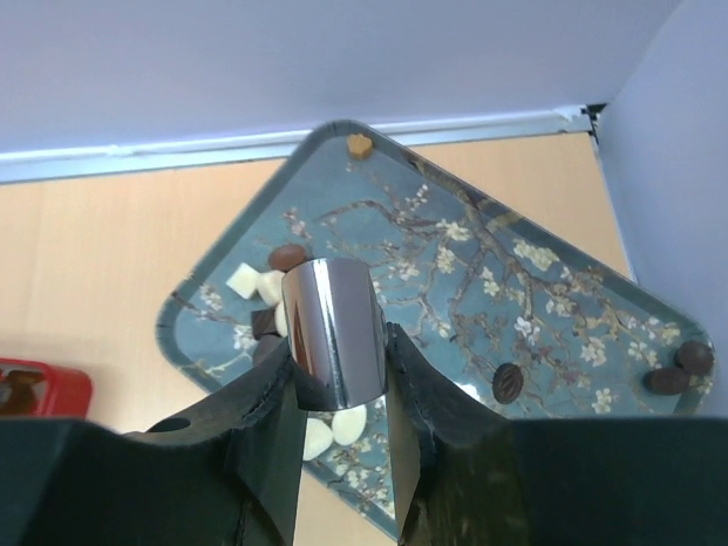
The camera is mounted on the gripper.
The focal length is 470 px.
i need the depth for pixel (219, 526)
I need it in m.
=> 0.060 metres or so.
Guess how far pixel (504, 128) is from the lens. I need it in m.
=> Around 0.519 metres.
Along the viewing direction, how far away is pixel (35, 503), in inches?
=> 1.2 inches or so.
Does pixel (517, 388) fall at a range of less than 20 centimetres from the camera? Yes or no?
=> no
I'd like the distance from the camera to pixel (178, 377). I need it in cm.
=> That's 43.0 centimetres.
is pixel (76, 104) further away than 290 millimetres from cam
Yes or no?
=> yes
